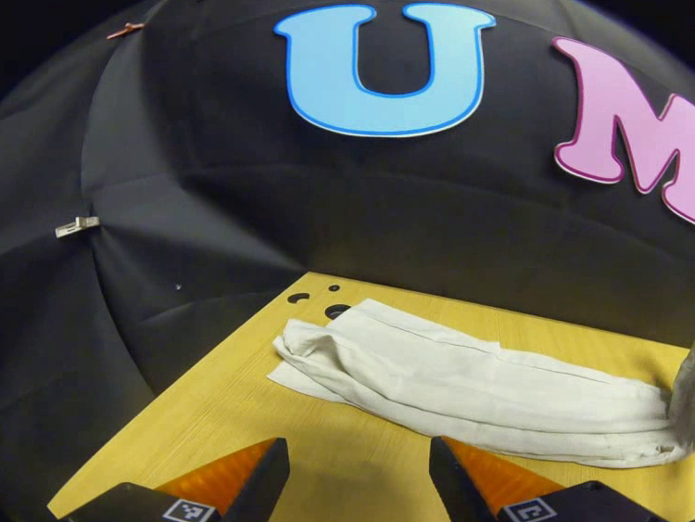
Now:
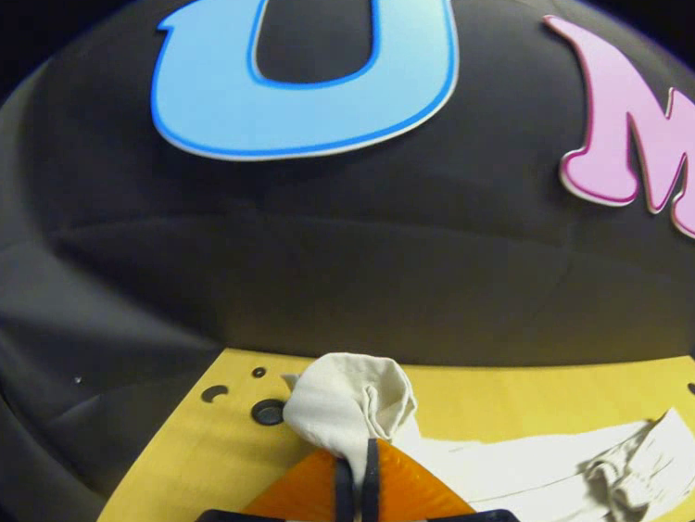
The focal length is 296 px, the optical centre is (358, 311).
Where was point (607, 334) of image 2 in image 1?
[610, 295]
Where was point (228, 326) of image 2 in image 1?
[314, 255]
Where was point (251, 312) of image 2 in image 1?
[340, 238]
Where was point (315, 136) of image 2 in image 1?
[396, 127]
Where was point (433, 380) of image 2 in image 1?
[465, 312]
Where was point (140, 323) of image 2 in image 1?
[247, 243]
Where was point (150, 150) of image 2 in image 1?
[279, 119]
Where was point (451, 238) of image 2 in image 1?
[478, 195]
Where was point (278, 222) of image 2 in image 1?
[370, 176]
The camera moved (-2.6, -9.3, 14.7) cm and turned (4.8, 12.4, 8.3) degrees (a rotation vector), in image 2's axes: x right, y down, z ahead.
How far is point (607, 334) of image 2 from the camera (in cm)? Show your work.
Match in image 1: (610, 295)
Lens distortion: too large to triangulate
Estimated depth ~ 32.8 cm
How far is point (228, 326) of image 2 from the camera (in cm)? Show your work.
Match in image 1: (314, 255)
Lens distortion: too large to triangulate
Estimated depth ~ 38.1 cm
